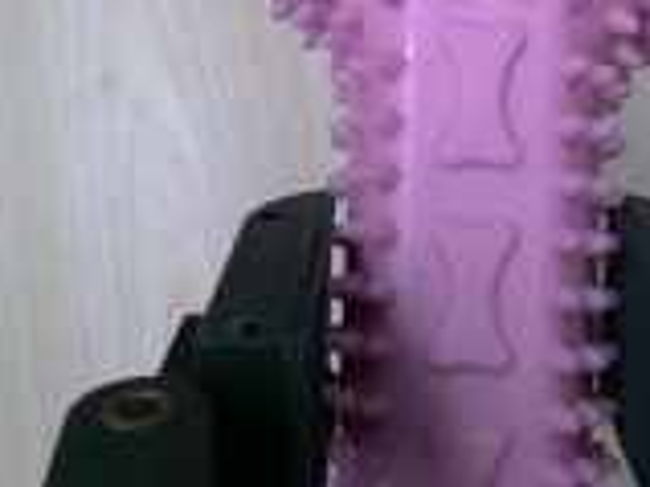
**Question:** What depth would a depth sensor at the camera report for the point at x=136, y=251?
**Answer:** approximately 20.0 cm

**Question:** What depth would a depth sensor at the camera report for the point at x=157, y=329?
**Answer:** approximately 19.7 cm

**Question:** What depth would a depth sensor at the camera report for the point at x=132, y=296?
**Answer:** approximately 19.9 cm

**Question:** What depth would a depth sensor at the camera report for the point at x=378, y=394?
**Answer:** approximately 7.8 cm

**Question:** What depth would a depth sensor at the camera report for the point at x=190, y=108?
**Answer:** approximately 20.2 cm

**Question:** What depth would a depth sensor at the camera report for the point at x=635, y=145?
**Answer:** approximately 18.1 cm

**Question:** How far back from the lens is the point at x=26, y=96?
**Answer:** approximately 21.0 cm

